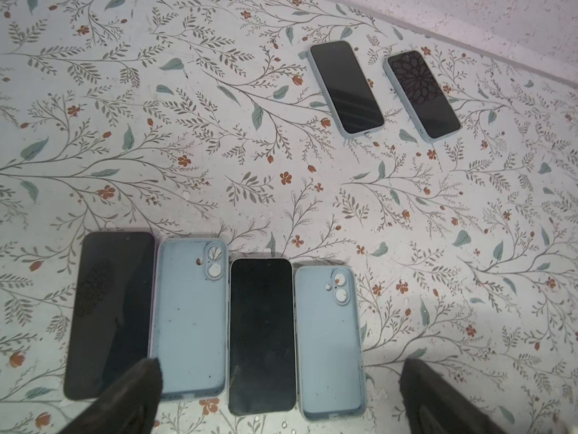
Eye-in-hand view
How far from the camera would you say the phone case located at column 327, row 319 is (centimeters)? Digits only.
29.9
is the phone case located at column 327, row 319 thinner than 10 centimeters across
yes
